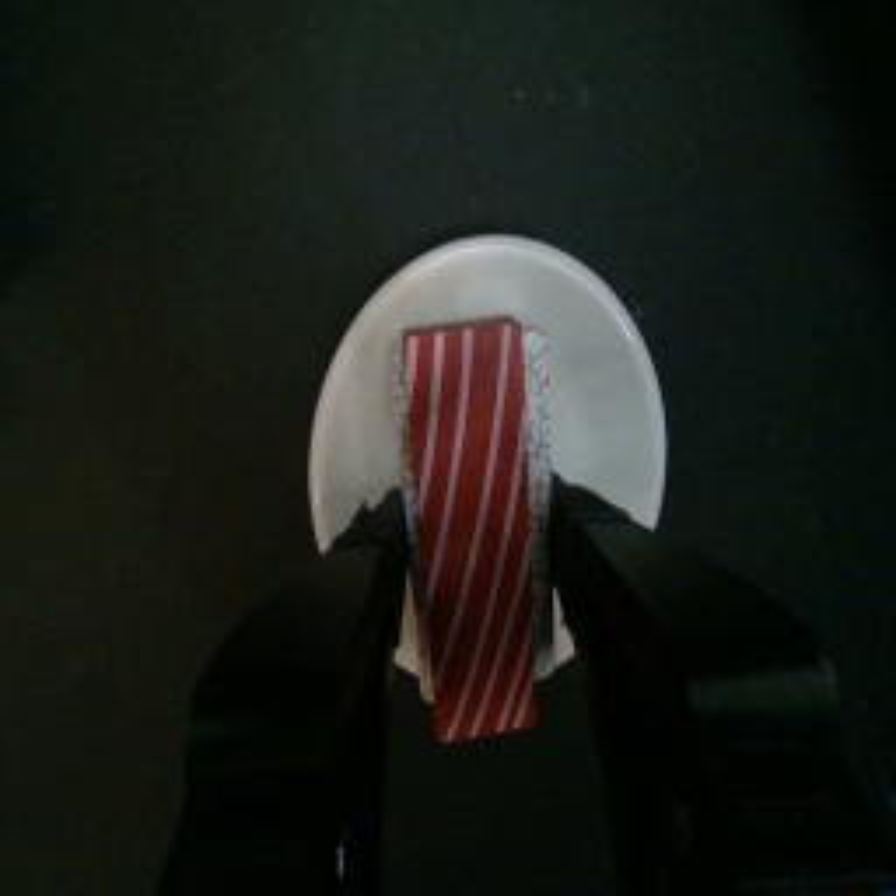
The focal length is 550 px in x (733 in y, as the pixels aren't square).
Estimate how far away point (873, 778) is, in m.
0.203
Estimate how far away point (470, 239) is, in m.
0.145
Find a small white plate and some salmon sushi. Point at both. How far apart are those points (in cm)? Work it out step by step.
Small white plate: pixel (596, 386), depth ≈ 15.4 cm
Salmon sushi: pixel (477, 526), depth ≈ 12.5 cm
Gap in the image plane ≈ 4.4 cm
Depth gap = 15.4 − 12.5 = 2.9 cm
Straight-line distance = √(gap in the image plane² + depth gap²) = √(4.4² + 2.9²) = 5.3 cm
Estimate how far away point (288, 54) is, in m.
0.140
